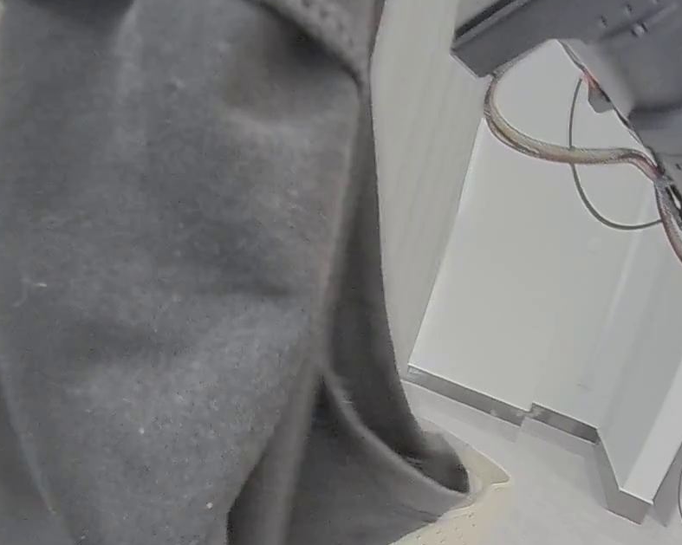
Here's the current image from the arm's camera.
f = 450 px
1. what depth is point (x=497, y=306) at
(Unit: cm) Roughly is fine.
237 cm
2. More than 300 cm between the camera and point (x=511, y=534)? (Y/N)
N
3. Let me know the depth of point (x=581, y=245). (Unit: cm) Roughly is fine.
222 cm
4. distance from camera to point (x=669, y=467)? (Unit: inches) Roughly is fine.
52 in
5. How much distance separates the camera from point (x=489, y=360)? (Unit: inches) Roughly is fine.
94 in
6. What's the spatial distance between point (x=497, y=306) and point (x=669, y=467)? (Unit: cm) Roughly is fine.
121 cm
